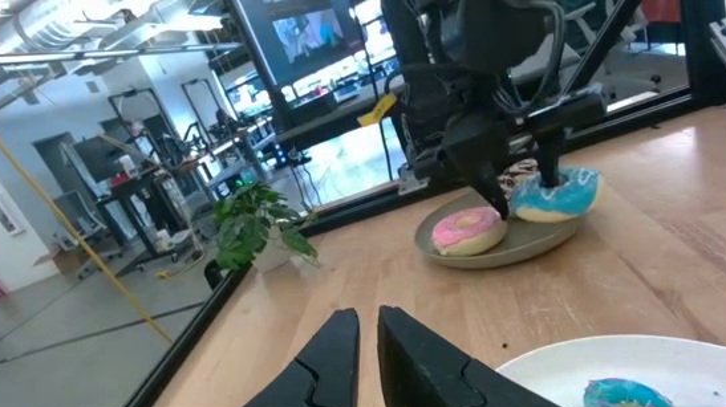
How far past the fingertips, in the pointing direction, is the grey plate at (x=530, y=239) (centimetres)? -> 32.3
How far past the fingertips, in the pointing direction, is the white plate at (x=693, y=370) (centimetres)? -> 10.9
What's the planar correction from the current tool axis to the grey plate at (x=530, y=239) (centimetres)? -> right: 20.3 and down: 9.2
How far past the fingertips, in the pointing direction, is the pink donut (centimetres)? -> 34.5
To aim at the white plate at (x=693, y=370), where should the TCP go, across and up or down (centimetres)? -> right: 20.2 and down: 9.7
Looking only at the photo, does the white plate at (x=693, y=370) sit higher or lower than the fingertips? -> lower
